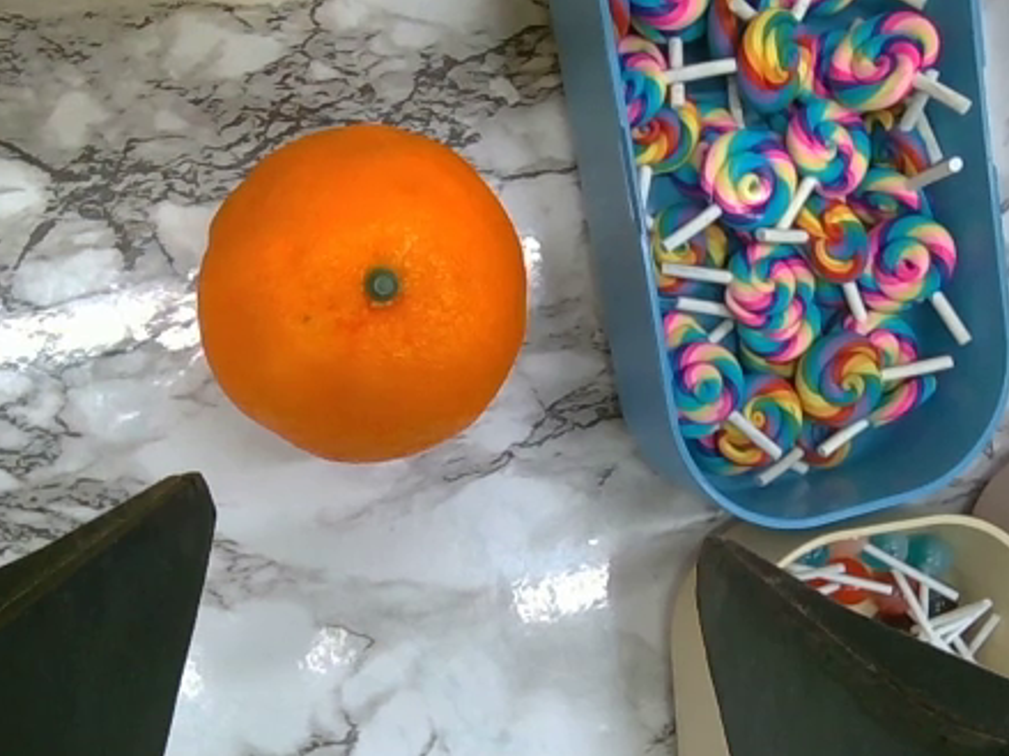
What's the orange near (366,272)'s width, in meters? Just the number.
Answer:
0.070
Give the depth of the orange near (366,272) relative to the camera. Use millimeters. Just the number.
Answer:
177
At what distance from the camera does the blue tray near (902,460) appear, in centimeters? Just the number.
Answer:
25.7
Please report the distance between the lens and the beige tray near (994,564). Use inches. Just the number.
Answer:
10.2
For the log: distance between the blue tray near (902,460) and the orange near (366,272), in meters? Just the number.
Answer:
0.168
